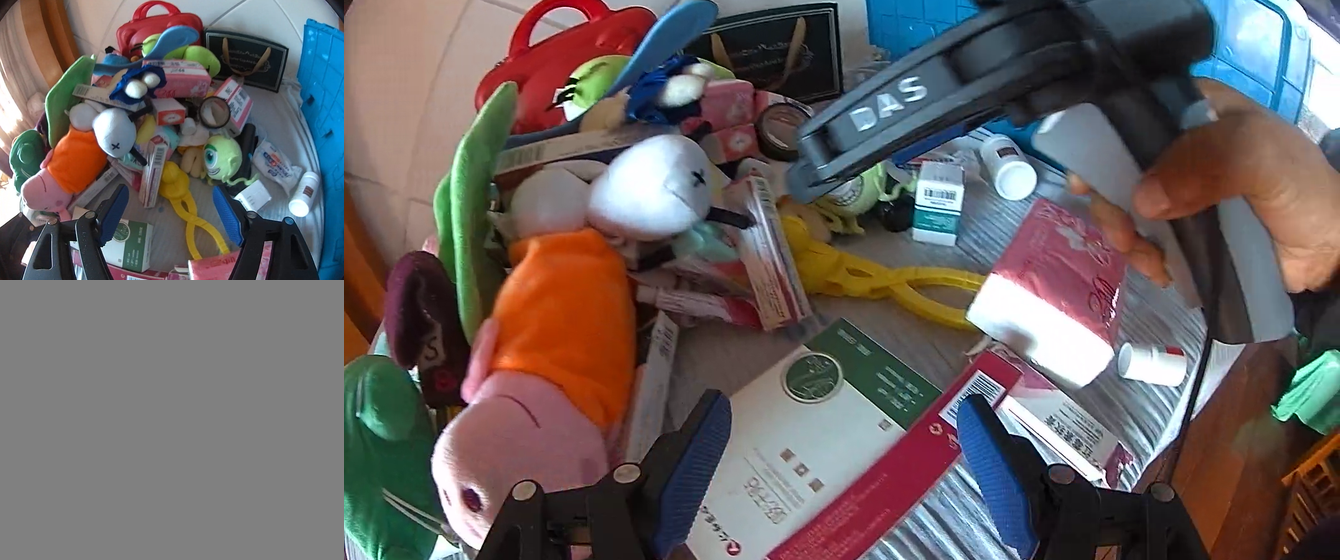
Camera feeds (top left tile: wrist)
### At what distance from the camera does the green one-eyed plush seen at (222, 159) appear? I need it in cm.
Looks like 17.4 cm.

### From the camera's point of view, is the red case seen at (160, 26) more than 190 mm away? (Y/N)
Y

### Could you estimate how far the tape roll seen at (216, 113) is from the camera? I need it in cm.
About 22.4 cm.

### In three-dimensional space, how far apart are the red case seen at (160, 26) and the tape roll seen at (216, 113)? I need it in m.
About 0.330 m.

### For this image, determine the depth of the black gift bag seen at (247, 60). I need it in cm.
Approximately 34.1 cm.

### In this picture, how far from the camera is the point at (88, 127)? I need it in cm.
18.5 cm or so.

